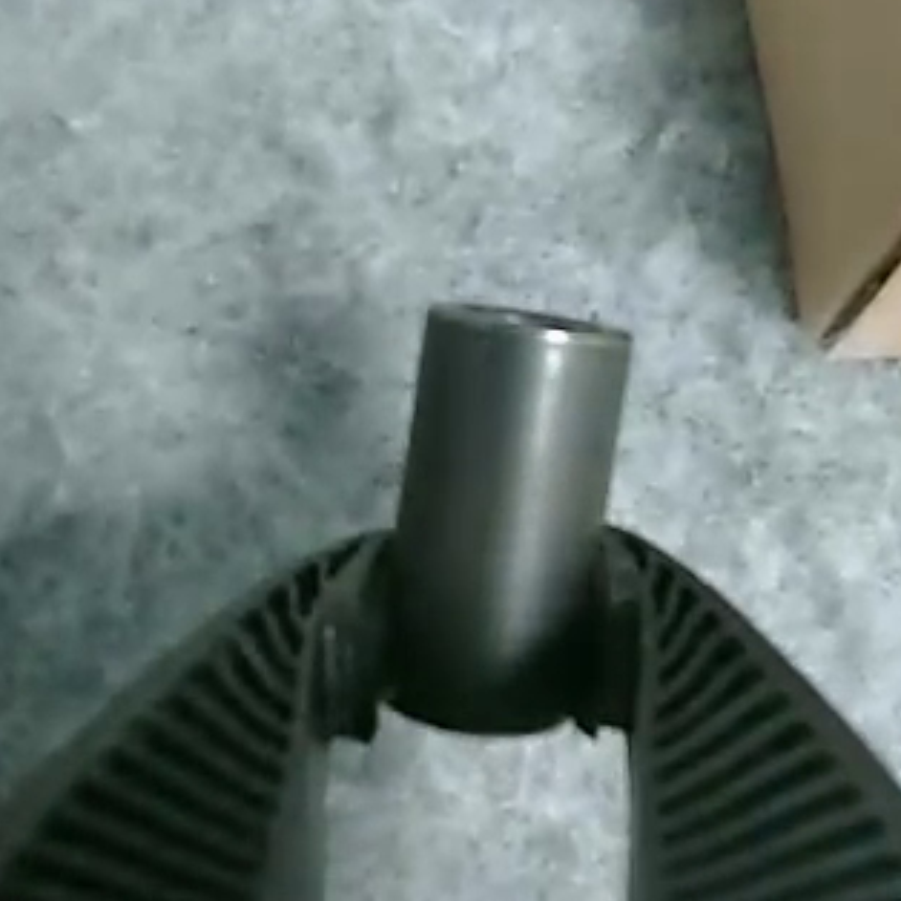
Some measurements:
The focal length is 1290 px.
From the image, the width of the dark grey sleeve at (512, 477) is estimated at 1.9 cm.
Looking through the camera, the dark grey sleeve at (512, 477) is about 11.4 cm away.
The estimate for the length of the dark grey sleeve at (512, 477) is 3.8 cm.
